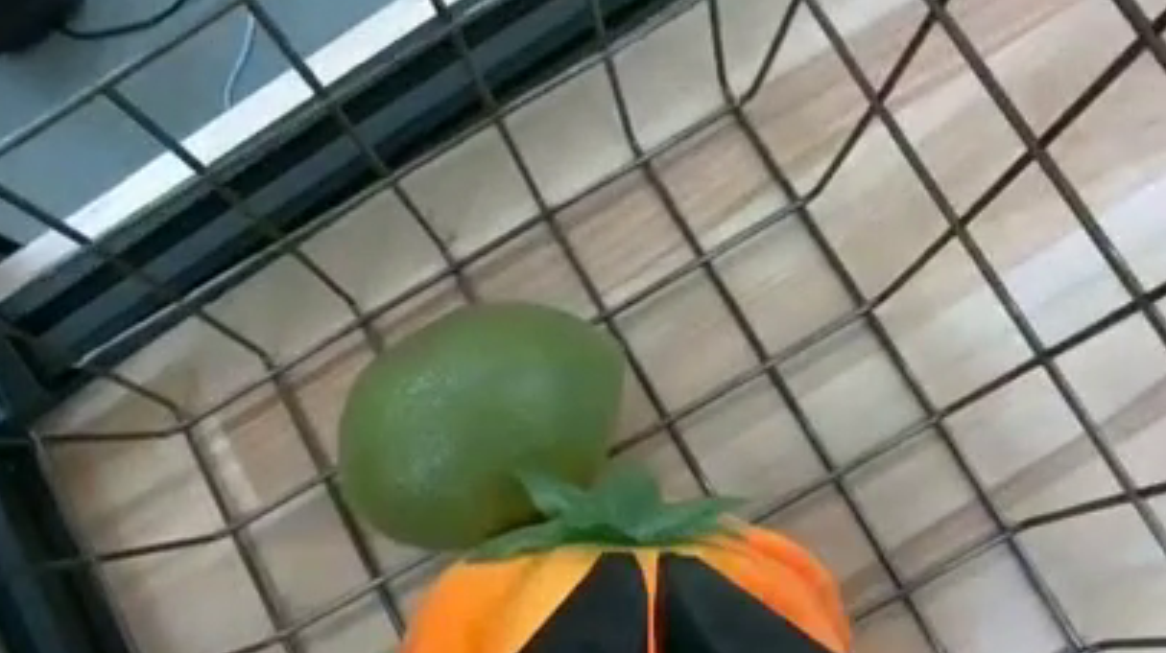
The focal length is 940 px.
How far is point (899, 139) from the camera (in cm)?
18.9
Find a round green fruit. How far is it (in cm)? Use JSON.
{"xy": [479, 421], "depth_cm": 17.2}
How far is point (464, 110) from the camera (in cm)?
21.0
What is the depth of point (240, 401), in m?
0.224
